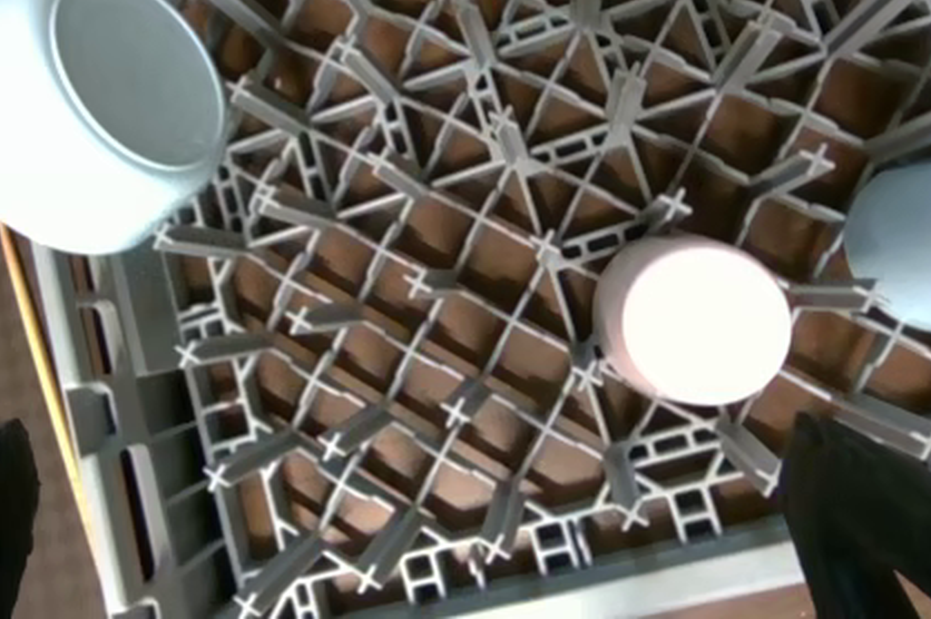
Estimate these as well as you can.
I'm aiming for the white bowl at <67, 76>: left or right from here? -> Hmm, left.
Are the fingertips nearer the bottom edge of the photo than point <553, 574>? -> No.
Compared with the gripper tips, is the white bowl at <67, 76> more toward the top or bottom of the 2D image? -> The white bowl at <67, 76> is closer to the top edge than the gripper tips.
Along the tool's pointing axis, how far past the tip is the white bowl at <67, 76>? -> 6.7 in forward.
